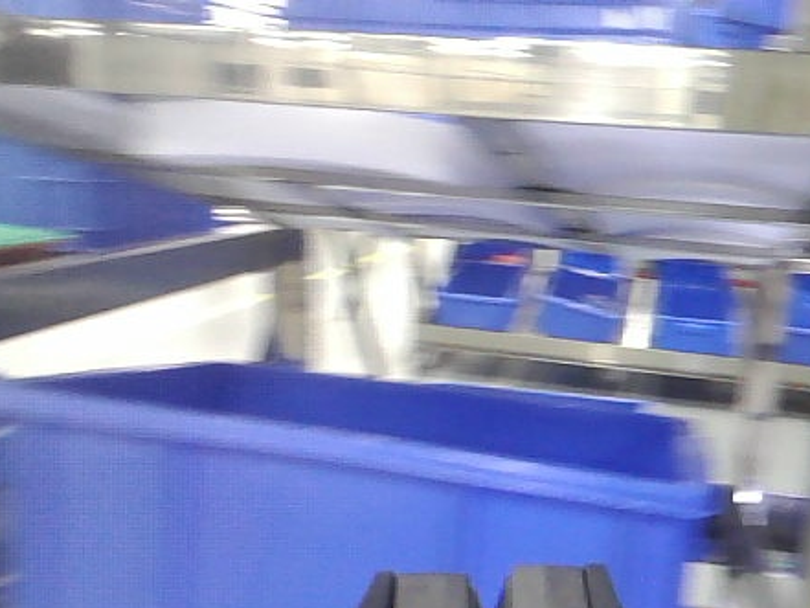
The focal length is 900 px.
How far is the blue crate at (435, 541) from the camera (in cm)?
57.3
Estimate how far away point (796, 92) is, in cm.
43.5
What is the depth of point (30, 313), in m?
0.84
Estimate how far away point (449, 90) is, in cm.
47.0
